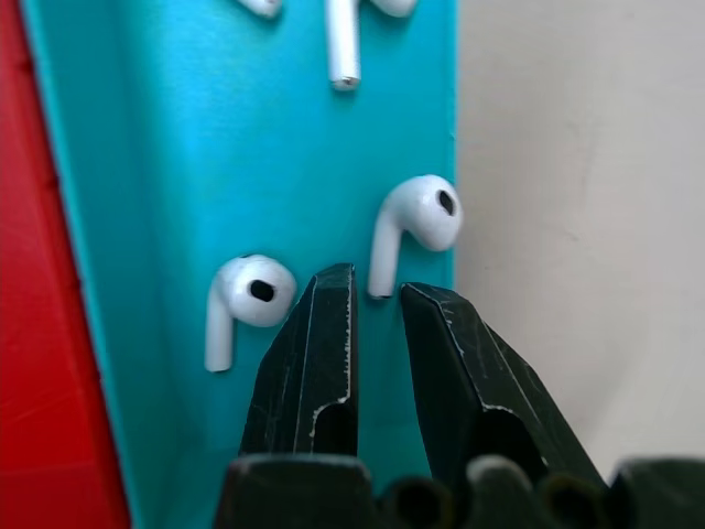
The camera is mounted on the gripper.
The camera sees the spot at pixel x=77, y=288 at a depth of 8.2 centimetres.
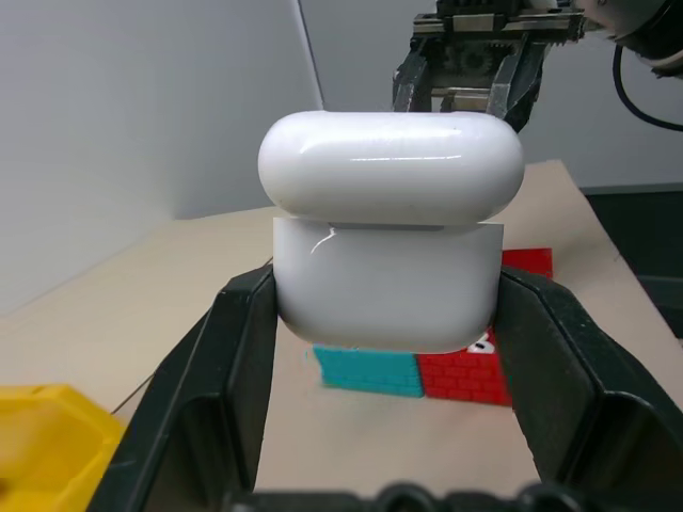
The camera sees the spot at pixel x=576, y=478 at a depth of 6.5 centimetres.
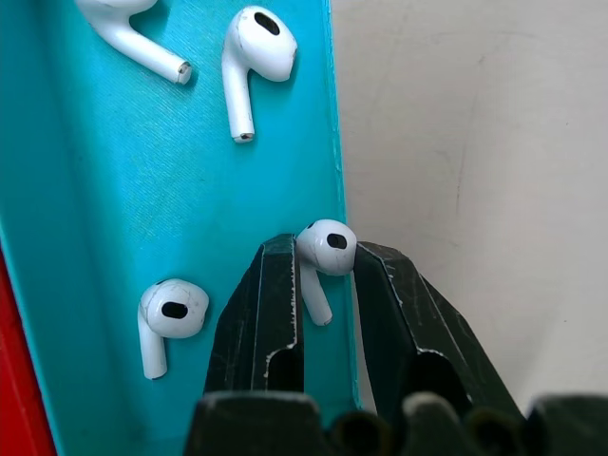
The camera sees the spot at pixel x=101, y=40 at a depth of 9.6 centimetres.
